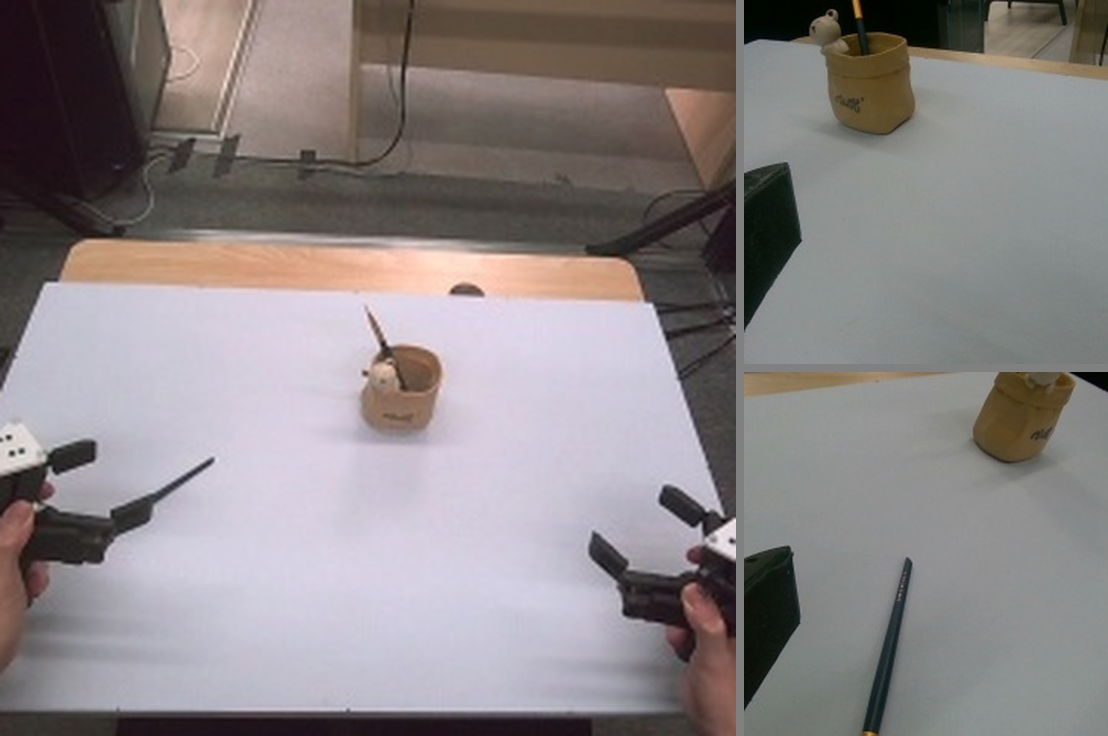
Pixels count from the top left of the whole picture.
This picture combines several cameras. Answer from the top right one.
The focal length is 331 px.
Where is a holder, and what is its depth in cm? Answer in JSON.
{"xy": [870, 84], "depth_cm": 29.0}
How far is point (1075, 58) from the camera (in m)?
1.49
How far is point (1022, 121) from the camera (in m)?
0.32
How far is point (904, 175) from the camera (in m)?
0.27
